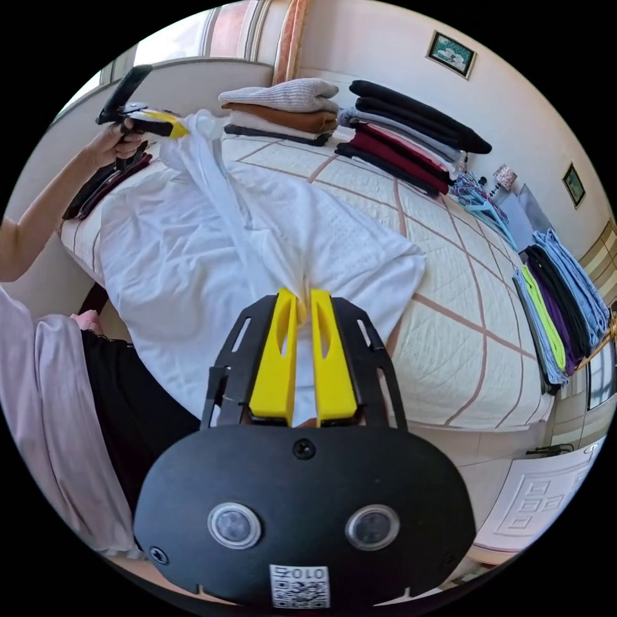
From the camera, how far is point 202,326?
6.47 inches

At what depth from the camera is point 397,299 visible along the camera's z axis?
0.618 feet

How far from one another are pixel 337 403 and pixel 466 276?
1.143 ft

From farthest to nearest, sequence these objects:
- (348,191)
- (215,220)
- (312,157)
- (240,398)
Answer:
(312,157) → (348,191) → (215,220) → (240,398)

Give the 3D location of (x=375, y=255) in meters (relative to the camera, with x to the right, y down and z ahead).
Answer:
(0.082, -0.072, 0.202)

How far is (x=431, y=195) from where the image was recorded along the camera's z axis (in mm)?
371

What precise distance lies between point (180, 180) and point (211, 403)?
0.37 metres

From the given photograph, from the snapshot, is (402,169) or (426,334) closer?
(426,334)

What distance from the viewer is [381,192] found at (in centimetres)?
30.5

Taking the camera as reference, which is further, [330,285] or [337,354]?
[330,285]

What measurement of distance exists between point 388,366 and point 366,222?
0.21m

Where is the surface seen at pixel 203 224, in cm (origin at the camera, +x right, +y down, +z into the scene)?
(-13.3, -11.4, 18.9)

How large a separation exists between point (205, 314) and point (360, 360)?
0.15 metres

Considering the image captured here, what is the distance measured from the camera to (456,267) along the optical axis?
0.25 meters

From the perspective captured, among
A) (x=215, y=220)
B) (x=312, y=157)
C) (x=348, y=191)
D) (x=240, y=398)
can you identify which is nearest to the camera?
(x=240, y=398)

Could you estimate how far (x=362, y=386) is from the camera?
0.07 m

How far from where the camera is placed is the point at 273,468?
40 mm

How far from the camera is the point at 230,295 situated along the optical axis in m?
0.17

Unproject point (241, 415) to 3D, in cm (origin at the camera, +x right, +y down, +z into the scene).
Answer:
(-2.4, 3.7, 5.8)

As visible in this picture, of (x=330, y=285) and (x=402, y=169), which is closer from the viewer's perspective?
(x=330, y=285)

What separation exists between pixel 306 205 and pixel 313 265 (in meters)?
0.10

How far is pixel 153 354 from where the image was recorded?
0.506ft

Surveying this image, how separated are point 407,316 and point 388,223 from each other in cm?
15.8
